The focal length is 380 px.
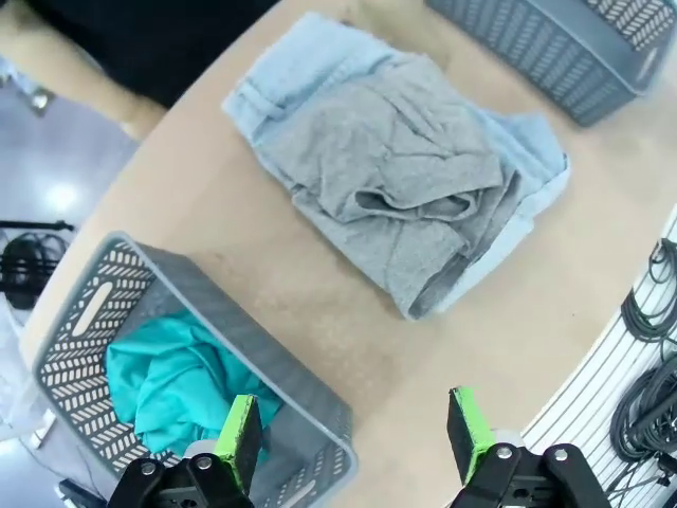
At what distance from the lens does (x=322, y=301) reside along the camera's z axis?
417mm

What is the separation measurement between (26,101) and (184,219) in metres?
1.676

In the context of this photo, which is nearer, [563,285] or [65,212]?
[563,285]

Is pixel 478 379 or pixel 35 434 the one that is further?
pixel 35 434

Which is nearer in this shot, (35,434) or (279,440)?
(279,440)

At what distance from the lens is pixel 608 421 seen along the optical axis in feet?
1.725

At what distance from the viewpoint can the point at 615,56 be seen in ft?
1.311

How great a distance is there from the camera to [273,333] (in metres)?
0.418

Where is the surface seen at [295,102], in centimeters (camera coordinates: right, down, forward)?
(-4.0, -15.6, 35.8)

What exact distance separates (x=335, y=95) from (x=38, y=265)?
1447mm

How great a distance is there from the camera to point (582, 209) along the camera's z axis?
408 millimetres

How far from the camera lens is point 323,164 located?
0.347 meters

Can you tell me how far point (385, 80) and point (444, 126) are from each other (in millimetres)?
73

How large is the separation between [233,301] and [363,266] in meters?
0.154

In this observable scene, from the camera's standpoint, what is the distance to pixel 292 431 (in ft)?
1.358

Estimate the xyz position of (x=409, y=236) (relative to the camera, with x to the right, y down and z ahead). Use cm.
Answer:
(6.8, -2.1, 34.8)

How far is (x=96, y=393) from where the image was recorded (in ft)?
1.250

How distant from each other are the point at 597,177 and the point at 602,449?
1.610 feet

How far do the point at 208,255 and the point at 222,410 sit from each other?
17.5cm

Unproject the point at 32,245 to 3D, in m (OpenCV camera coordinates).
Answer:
(-1.228, -0.059, 1.212)

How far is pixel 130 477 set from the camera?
0.245ft
